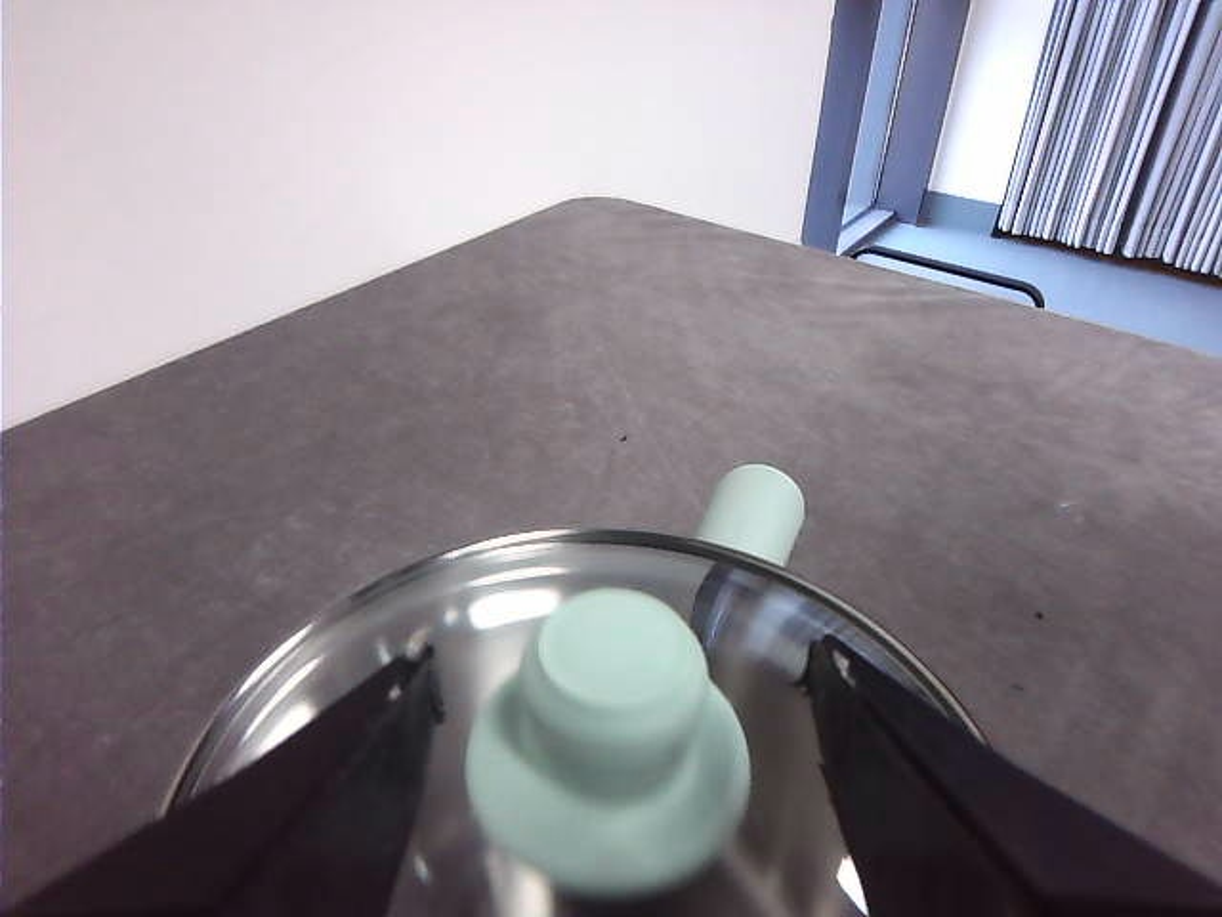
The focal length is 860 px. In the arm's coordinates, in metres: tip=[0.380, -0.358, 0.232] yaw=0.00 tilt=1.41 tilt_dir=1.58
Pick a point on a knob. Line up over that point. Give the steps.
Knob: pixel (611, 734)
Where the gripper would land: (635, 853)
Error right in the image ≈ -0.003 m
Error up in the image ≈ 0.007 m
Image right, in the arm's axes = (cos(yaw), sin(yaw)) = (cos(0.00), sin(0.00)) = (1.000, 0.000)
Image up, in the arm's axes = (-sin(yaw), cos(yaw)) = (0.000, 1.000)
Move = error right × image right + error up × image up = -0.003 × (1.000, 0.000) + 0.007 × (0.000, 1.000) = (-0.003, 0.007) m
New position = tip + move = (0.380, -0.358) + (-0.003, 0.007) = (0.377, -0.351) m
Length of the move = √((-0.003)² + 0.007²) = 0.008 m
Lined up before moving (within 0.02 m)? 0.008 < 0.02, so yes
